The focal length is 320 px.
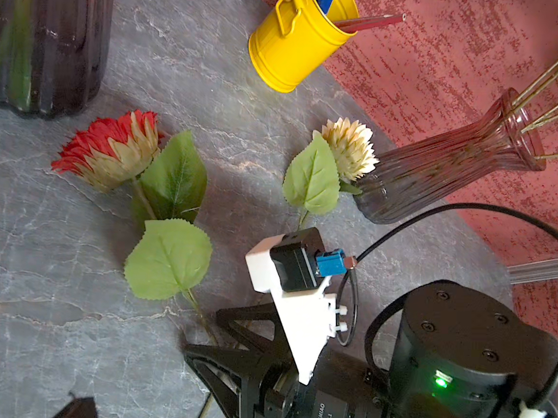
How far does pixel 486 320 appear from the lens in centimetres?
17.8

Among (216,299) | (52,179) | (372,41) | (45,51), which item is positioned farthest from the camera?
(372,41)

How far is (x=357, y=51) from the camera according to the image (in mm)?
575

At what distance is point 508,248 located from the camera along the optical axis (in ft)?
2.868

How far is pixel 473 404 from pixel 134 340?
23.2 cm

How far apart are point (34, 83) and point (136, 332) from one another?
0.188 meters

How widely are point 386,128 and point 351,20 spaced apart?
295 millimetres

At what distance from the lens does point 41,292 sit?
0.221 meters

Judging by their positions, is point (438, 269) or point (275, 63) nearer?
point (275, 63)

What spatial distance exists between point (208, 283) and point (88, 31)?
21.4 centimetres

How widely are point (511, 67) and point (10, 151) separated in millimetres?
660

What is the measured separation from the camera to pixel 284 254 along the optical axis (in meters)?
0.196

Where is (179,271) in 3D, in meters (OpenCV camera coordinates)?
(-0.082, 0.048, 0.257)

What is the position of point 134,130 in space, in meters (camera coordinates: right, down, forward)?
(-0.110, -0.055, 0.239)

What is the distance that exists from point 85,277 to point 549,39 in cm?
65.1

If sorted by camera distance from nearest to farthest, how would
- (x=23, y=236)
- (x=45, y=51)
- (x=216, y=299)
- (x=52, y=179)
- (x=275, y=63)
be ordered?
(x=45, y=51)
(x=23, y=236)
(x=52, y=179)
(x=216, y=299)
(x=275, y=63)

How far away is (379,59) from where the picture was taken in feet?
1.894

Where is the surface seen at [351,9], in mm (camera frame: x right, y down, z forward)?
(90, -238, 439)

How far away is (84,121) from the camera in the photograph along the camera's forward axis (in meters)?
0.278

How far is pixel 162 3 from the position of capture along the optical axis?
37.8 cm

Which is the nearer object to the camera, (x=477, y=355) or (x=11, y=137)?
(x=477, y=355)

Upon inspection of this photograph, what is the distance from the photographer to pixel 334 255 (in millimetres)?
204

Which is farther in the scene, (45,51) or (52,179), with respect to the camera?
(52,179)
